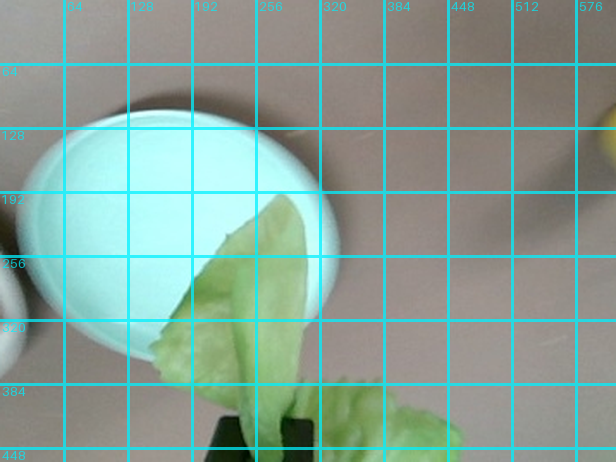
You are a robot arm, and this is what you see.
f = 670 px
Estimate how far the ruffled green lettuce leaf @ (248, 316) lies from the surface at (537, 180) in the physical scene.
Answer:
32.9 centimeters
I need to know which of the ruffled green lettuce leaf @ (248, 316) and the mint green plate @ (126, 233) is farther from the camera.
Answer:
the mint green plate
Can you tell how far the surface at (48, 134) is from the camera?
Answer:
42.4 centimeters
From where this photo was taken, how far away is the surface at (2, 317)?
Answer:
48.7 centimeters
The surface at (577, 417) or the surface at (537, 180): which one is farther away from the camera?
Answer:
the surface at (577, 417)
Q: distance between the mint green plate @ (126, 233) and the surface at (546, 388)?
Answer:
34.7 centimeters
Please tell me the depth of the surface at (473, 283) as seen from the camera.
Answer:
47.8 centimeters
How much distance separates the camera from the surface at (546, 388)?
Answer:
53.2 centimeters
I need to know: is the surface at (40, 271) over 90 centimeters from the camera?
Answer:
no
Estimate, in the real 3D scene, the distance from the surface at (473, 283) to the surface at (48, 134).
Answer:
30.6 centimeters
